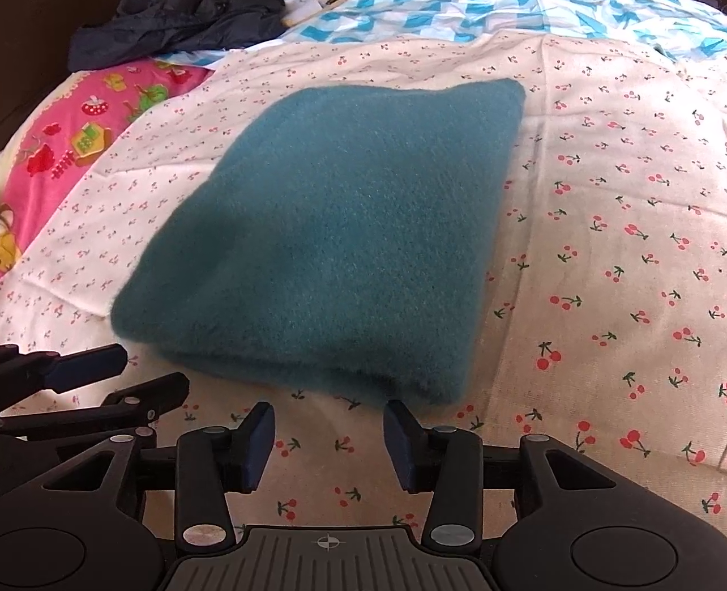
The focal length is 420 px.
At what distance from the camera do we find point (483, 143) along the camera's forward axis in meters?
0.252

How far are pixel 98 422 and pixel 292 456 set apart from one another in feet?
0.326

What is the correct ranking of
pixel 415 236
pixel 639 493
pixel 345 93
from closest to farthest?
pixel 639 493 < pixel 415 236 < pixel 345 93

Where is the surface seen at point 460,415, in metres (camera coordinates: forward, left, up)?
(0.192, -0.046, -0.056)

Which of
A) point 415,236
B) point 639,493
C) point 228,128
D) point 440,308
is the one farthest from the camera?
point 228,128

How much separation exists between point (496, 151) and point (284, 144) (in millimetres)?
146

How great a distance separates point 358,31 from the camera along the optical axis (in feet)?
2.186

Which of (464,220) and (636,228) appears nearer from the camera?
(464,220)

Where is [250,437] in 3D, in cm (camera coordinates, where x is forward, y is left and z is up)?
(9.7, 2.7, -3.5)

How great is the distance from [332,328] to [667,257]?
0.218 meters

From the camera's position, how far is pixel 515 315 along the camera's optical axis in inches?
8.66

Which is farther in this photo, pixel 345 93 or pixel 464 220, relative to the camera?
pixel 345 93

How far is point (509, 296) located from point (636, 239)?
106 mm

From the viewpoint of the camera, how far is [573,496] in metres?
0.062

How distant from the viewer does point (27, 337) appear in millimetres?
326

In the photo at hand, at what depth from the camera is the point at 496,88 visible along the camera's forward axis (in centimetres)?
31.1

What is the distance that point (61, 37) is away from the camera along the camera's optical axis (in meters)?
0.684

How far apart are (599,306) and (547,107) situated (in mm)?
244

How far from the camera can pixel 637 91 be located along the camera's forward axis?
0.341 metres

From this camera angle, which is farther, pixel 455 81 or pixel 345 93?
pixel 455 81

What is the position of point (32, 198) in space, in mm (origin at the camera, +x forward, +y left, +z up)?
(453, 464, 145)

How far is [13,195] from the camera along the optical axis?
0.440 m

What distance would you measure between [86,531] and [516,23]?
733 millimetres
